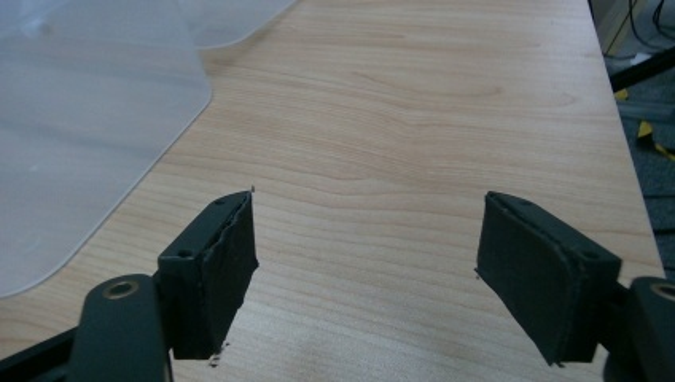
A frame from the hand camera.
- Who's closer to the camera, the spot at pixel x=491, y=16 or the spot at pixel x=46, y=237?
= spot at pixel x=46, y=237
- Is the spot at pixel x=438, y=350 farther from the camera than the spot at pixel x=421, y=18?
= no
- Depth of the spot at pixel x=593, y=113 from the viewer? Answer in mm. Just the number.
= 201
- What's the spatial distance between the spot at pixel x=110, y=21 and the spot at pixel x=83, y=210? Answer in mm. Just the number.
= 98
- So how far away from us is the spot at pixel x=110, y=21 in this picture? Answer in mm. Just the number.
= 164
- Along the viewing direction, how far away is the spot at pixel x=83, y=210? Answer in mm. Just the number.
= 185
